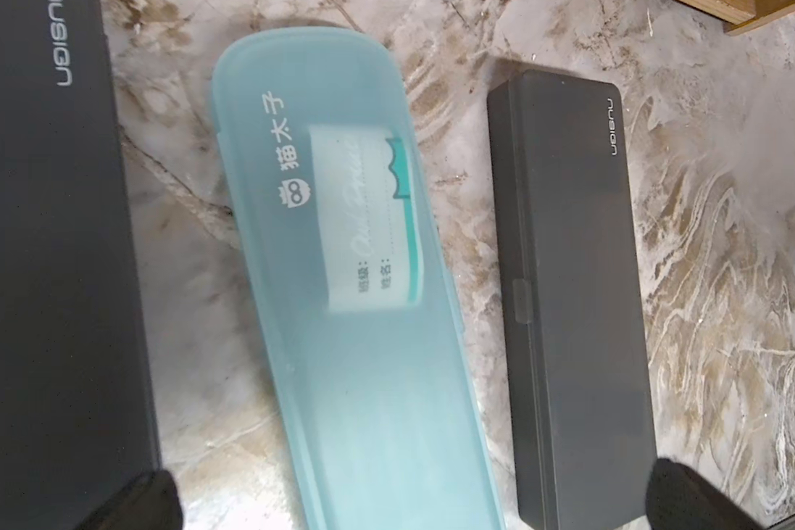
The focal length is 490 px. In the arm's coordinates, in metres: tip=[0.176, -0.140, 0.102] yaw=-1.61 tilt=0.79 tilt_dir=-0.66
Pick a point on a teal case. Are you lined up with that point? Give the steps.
Teal case: pixel (318, 148)
Where the gripper would land if lowered straight down: (295, 409)
Offset right in the picture ≈ 0.004 m
Offset up in the picture ≈ 0.083 m
Picture right, in the arm's axes = (cos(yaw), sin(yaw)) = (cos(-1.61), sin(-1.61)) = (-0.039, -0.999)
Picture up, in the arm's axes = (-sin(yaw), cos(yaw)) = (0.999, -0.039)
Move = offset right × picture right + offset up × picture up = 0.004 × (-0.039, -0.999) + 0.083 × (0.999, -0.039) = (0.083, -0.007) m
Target = tip + move = (0.176, -0.140) + (0.083, -0.007) = (0.259, -0.147) m
Length of the move = √(0.083² + (-0.007)²) = 0.083 m
Lined up (within 0.02 m)? 0.083 ≥ 0.02, so no
